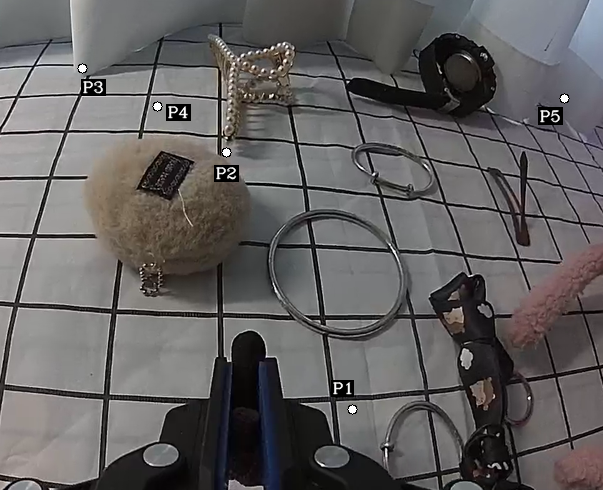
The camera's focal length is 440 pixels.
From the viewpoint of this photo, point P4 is 25.6 cm away.
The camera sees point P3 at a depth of 25.8 cm.
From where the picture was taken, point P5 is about 39.1 cm away.
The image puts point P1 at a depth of 17.7 cm.
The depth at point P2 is 24.7 cm.
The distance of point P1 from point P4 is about 20.9 cm.
